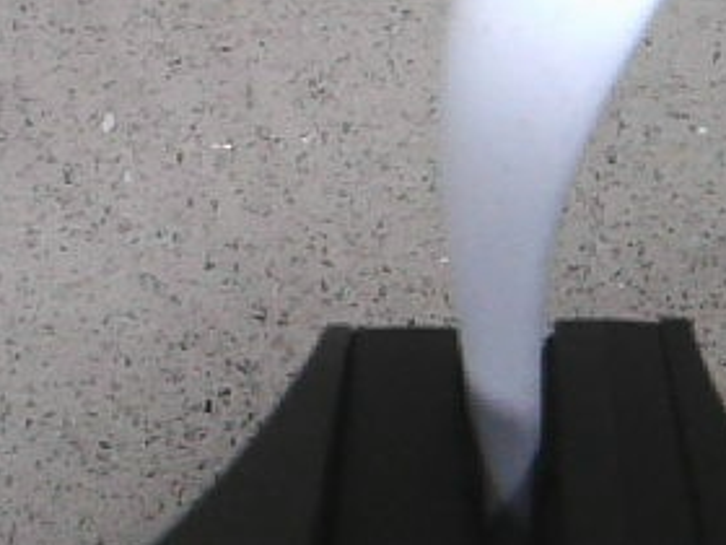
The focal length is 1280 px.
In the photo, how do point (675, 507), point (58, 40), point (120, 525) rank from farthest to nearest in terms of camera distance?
point (58, 40) → point (120, 525) → point (675, 507)

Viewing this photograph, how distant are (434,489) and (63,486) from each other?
0.279 metres

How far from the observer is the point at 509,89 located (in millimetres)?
103

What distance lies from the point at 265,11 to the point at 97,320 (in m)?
0.104

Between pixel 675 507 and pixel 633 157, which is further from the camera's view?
pixel 633 157

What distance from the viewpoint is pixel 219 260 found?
0.374 meters

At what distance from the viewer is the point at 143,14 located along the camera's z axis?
401 millimetres

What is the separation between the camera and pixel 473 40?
0.339 feet

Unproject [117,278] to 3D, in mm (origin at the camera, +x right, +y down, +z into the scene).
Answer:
(-68, 1, 376)

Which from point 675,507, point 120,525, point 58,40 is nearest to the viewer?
point 675,507

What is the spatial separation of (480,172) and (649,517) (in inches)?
1.20

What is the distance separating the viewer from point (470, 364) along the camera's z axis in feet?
0.348

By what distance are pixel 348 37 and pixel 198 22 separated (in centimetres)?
4.7

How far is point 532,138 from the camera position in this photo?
0.335 feet

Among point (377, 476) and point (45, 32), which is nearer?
point (377, 476)

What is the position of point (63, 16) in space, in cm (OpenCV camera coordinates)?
(-9.3, -7.9, 40.5)

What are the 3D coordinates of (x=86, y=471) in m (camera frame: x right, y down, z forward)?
(-0.072, 0.051, 0.362)

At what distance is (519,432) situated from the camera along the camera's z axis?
0.104 meters

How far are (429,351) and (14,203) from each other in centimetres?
29.5

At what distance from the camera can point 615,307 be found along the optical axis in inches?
13.75

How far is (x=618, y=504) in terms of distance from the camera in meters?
0.091

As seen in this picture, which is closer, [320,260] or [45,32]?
[320,260]

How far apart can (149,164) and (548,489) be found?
0.303 meters
